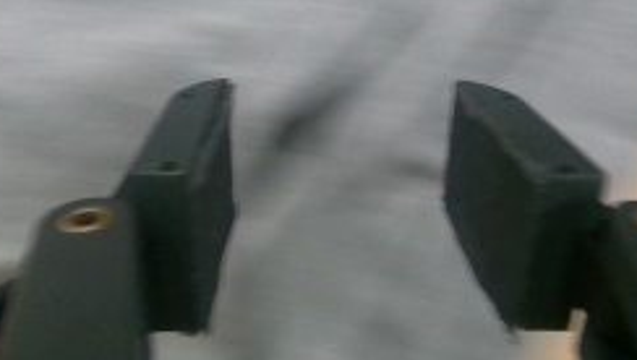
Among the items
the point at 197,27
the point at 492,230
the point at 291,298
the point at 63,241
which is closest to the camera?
the point at 63,241

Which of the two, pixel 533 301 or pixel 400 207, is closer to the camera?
pixel 533 301

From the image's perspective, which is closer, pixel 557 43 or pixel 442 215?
pixel 442 215

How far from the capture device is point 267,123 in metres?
0.19

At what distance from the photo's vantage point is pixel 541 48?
0.663 ft

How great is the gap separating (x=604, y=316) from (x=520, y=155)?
0.079 feet

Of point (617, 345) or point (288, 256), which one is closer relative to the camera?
point (617, 345)

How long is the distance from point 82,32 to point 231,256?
3.79 inches

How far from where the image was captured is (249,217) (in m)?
0.18

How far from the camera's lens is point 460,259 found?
0.18m

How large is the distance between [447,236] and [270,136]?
64 mm

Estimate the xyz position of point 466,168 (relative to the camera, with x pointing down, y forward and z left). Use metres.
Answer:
(-0.002, 0.101, -0.026)

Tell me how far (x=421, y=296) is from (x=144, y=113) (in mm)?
105

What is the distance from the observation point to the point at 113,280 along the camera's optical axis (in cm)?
6.4

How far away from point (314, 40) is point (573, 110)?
3.63 inches

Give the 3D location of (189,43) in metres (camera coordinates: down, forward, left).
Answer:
(-0.048, 0.194, 0.045)

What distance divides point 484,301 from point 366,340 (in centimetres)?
3.7

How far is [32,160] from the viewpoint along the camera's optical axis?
0.18 m

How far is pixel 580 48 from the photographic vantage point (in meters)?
0.20

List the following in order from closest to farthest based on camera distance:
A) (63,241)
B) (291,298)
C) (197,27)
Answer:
(63,241) < (291,298) < (197,27)

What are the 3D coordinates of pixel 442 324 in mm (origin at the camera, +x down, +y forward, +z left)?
(42, 169, -36)

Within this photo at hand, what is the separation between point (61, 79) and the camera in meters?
0.19

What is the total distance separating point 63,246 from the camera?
69mm
